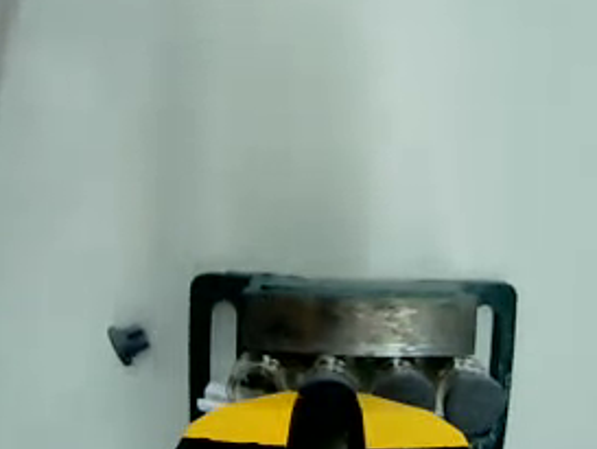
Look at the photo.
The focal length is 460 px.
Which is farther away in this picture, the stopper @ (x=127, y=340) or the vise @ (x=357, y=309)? the stopper
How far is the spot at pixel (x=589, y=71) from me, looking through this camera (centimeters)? about 19.1 cm
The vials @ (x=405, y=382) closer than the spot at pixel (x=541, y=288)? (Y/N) Y
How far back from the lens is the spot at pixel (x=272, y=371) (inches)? about 5.7 in
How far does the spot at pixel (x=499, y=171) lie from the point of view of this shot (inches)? about 7.6 in
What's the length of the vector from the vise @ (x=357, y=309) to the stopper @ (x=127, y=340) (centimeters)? about 10.3 cm
